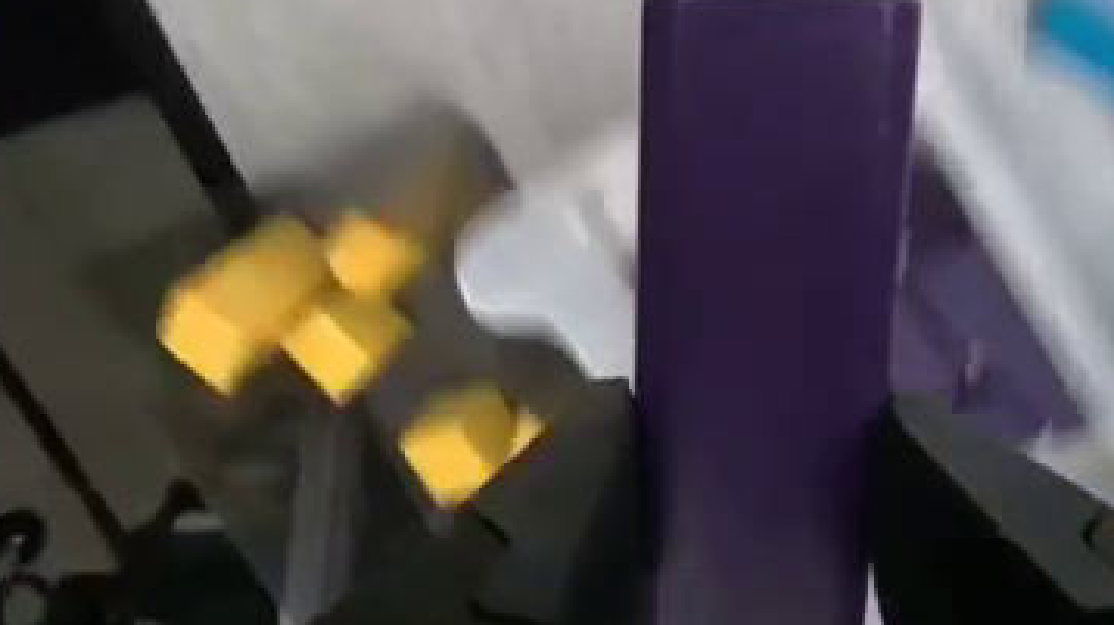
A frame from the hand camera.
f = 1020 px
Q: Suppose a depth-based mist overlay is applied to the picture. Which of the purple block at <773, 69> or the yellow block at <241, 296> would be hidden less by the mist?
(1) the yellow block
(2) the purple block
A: 2
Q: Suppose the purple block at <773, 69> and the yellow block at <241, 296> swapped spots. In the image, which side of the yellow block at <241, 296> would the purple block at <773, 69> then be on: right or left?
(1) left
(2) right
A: 1
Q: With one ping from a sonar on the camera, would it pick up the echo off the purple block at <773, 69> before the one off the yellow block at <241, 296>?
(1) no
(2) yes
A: 2
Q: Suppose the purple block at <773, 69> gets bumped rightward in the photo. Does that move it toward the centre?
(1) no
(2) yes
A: 1
